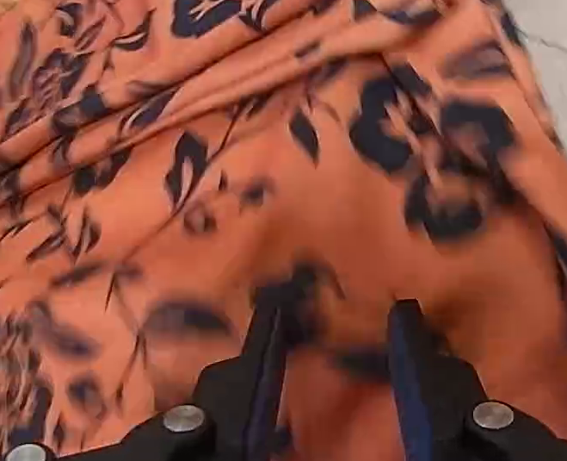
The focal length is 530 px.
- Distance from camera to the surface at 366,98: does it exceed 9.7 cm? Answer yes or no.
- Yes
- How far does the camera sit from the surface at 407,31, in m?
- Close to 0.144 m.
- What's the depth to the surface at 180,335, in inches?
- Roughly 5.7 in from the viewpoint.
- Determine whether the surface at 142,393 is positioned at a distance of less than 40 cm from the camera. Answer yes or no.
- Yes
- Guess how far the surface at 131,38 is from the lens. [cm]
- The camera is 20.9 cm from the surface at 131,38.
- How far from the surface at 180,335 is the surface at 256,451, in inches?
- Straight line: 2.9 in.
